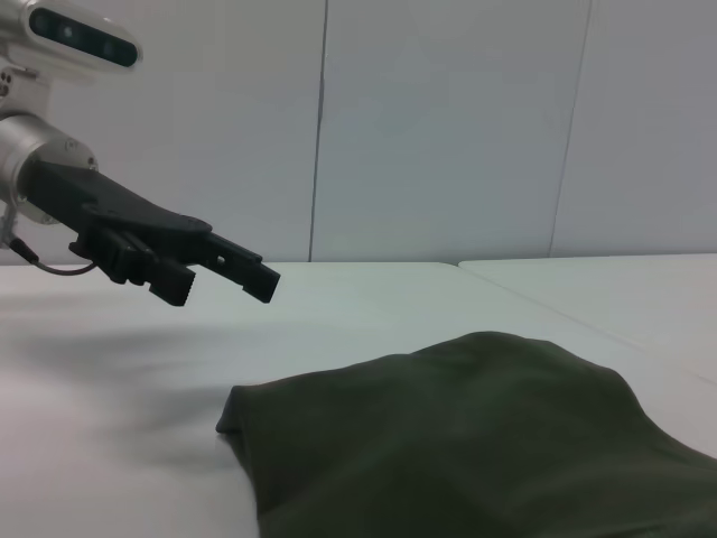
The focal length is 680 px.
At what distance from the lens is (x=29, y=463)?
375 mm

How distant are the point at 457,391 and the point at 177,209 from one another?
1.563 feet

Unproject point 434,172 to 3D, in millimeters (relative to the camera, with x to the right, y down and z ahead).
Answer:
(98, -140, 956)

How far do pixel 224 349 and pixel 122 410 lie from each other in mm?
134

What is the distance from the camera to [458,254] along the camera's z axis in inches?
39.82

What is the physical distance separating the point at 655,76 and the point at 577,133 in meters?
0.16

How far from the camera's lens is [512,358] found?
57.0cm

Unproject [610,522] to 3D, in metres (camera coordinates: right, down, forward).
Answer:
(0.125, 0.128, 0.349)

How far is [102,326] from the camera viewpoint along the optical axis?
0.60m

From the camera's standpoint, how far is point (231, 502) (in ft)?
1.16

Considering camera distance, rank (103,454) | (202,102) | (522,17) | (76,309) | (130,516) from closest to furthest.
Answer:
(130,516) → (103,454) → (76,309) → (202,102) → (522,17)

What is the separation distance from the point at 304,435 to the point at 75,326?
28.8 cm

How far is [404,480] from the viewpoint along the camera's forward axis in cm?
37.0

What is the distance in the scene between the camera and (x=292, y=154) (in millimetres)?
868

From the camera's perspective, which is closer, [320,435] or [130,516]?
[130,516]

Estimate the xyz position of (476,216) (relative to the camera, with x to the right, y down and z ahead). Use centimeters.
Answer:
(16.6, -8.1, 100.6)

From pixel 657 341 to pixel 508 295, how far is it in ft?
0.61

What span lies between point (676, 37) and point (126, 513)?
1044 mm

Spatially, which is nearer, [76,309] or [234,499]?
[234,499]

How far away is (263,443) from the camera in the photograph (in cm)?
39.2

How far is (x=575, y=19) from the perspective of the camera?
0.98 meters

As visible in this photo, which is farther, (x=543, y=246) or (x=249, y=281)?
(x=543, y=246)

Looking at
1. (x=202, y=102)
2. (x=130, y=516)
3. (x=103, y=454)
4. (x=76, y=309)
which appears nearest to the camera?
(x=130, y=516)
